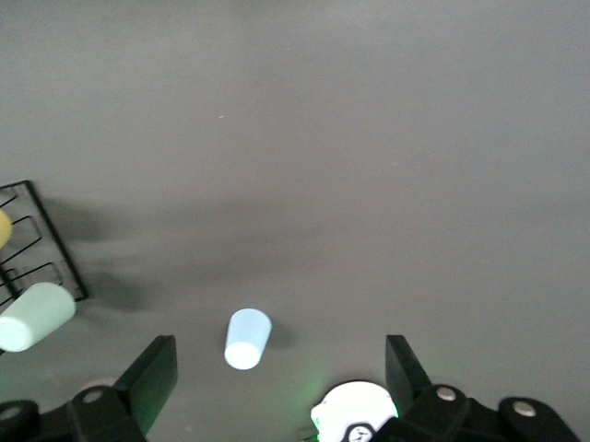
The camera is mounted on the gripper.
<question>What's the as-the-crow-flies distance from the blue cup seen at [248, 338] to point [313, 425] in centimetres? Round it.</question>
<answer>32 cm</answer>
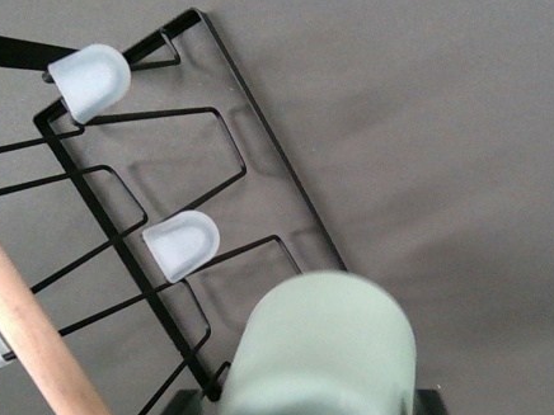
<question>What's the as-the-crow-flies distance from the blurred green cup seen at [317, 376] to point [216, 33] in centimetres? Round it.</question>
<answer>24 cm</answer>
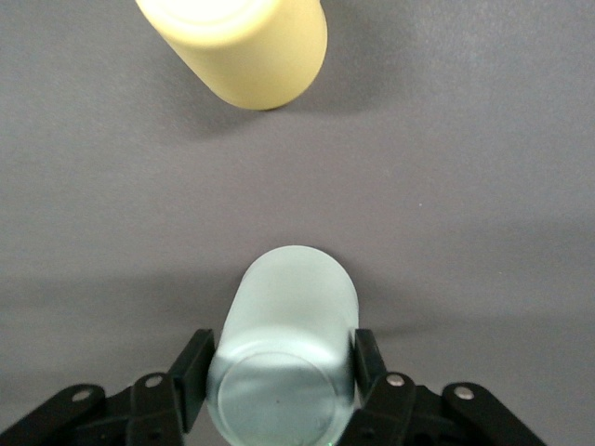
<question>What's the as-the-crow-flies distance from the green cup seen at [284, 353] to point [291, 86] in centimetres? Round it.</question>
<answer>13 cm</answer>
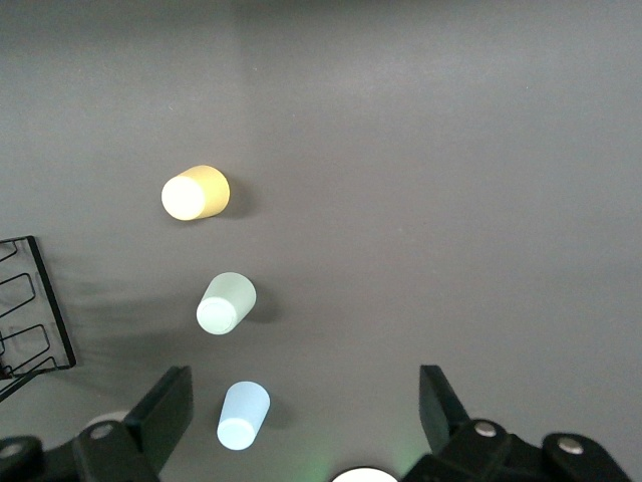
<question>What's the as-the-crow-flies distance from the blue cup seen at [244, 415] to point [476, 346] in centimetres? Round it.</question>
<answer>38 cm</answer>
